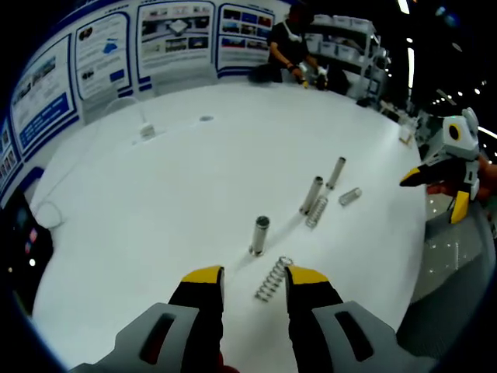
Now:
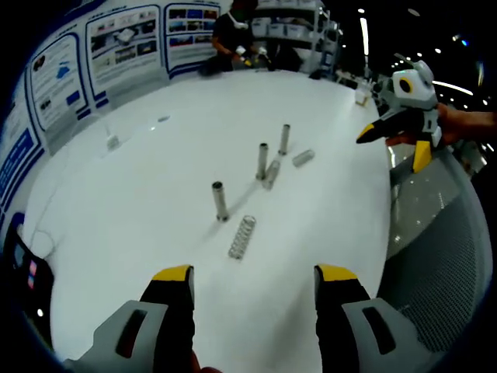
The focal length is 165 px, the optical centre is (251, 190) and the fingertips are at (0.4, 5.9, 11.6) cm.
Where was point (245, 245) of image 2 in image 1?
[275, 288]
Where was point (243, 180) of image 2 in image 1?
[286, 213]
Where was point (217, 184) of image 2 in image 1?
[262, 220]
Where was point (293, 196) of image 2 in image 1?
[334, 239]
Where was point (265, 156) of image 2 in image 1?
[317, 191]
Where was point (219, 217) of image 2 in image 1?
[252, 250]
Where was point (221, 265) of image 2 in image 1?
[246, 304]
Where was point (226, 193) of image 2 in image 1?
[269, 230]
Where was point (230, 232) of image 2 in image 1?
[261, 271]
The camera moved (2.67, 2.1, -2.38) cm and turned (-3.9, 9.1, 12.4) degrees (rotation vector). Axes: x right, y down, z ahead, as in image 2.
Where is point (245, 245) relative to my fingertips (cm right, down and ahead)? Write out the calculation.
In image 1: (275, 288)
Lens distortion: too large to triangulate
Estimated depth: about 17.8 cm
Right of the camera: about -0.7 cm
Down from the camera: about 6.1 cm
Offset = (right, down, depth) - fingertips = (-0.7, 6.1, 17.8) - (0.4, 5.9, 11.6) = (-1.1, 0.2, 6.2) cm
Is that point where the fingertips would close? no
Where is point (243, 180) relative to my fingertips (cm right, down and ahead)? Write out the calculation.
In image 1: (286, 213)
Lens distortion: small
Corrected for the turn = (286, 213) rotated by (3.9, -9.1, -12.4) degrees = (262, 196)
Shift in x = 262 - 243 = 19 px
Pixels from centre = 262 - 251 = 11 px
Depth = (focal length * move right - pixels from centre * move ahead) / shift = (165 * 2.67 - 11 * (-2.38)) / 19 = (440.55 - (-26.18)) / 19 = 466.73 / 19 = 24.6 cm
Right of the camera = (x - centre x) * depth / focal length = (243 - 251) * 24.6 / 165 = -1.2 cm
Down from the camera = (y - centre y) * depth / focal length = (180 - 190) * 24.6 / 165 = -1.5 cm
Offset = (right, down, depth) - fingertips = (-1.2, -1.5, 24.6) - (0.4, 5.9, 11.6) = (-1.6, -7.4, 13.0) cm
Is that point where the fingertips would close? no
